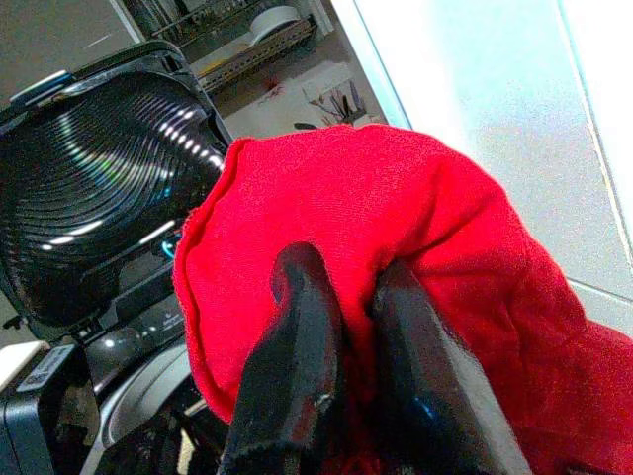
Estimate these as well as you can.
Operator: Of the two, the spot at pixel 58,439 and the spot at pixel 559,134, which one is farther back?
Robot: the spot at pixel 559,134
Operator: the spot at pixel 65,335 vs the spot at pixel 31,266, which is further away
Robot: the spot at pixel 65,335
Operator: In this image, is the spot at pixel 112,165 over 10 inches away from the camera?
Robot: yes
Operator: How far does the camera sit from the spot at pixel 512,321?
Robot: 4.0 inches
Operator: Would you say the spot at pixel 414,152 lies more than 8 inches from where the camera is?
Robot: no
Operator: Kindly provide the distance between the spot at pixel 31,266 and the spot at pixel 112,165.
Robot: 9.1 inches
